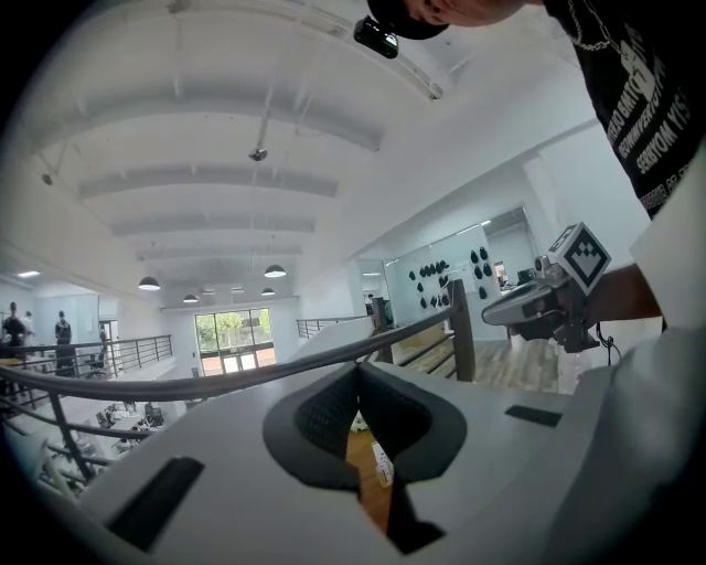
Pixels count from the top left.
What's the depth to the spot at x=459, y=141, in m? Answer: approx. 1.29 m
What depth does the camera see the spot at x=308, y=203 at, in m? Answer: approx. 3.70 m
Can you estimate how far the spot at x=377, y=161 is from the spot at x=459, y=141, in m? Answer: approx. 1.35 m
